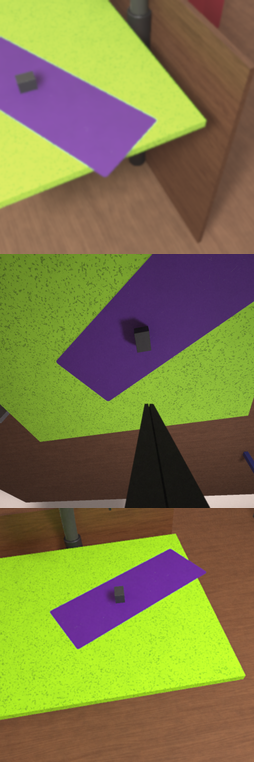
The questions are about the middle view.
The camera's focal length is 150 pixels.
Please tell me the depth of the block at pixel (142, 339) as seen from the camera.
(A) 383 millimeters (B) 189 millimeters
A
Depth check: which is nearer the camera, the point at (212, 336) or the point at (193, 449)?
(A) the point at (212, 336) (B) the point at (193, 449)
A
How much distance separates the camera from the point at (181, 263)?
(A) 324 millimeters (B) 514 millimeters
A
Is the point at (140, 359) less than 200 millimeters from the camera?
(A) No (B) Yes
A
How much farther away does the point at (52, 392) sit than the point at (183, 331)?
(A) 157 millimeters (B) 70 millimeters (C) 105 millimeters
A
What's the depth to the point at (117, 330)?
(A) 113 millimeters (B) 216 millimeters (C) 415 millimeters (D) 59 millimeters
C
Find the real distance, not the image one, between the point at (212, 336) and the block at pixel (142, 339).
(A) 842 millimeters (B) 411 millimeters (C) 1723 millimeters (D) 201 millimeters
D
What distance separates the point at (52, 392) from the point at (117, 330)?
(A) 353 millimeters (B) 543 millimeters
A
